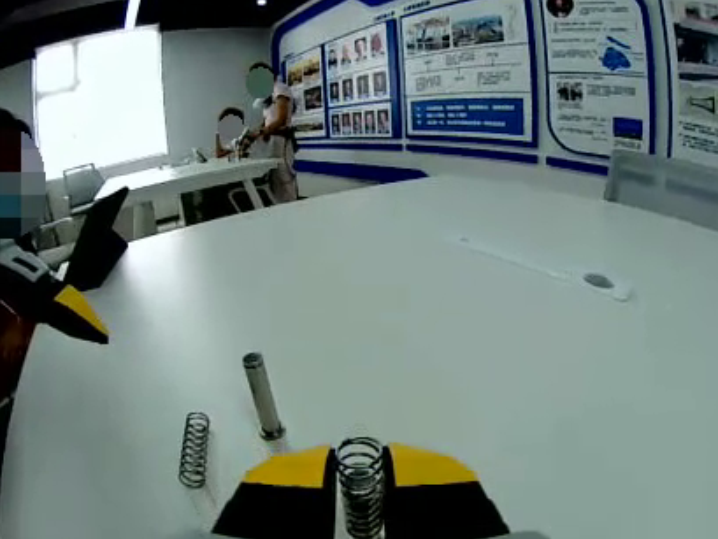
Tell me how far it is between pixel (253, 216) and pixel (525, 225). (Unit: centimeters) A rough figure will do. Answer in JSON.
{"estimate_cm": 54}
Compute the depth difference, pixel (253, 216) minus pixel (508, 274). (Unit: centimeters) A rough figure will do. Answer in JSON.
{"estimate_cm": 34}
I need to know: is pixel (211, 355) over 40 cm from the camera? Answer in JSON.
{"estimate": false}
